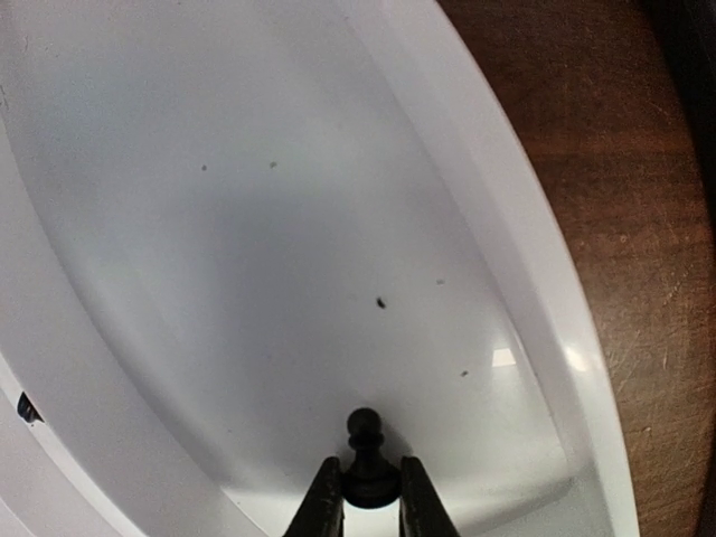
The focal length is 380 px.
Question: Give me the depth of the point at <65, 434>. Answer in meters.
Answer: Approximately 0.063 m.

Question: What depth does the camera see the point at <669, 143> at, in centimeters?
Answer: Approximately 7.1 cm.

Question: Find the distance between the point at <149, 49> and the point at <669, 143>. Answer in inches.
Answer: Approximately 5.1 in.

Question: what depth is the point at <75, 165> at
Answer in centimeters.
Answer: Approximately 7.5 cm.

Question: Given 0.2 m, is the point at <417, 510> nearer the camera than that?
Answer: Yep.

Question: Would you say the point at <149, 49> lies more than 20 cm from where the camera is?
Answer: Nope.

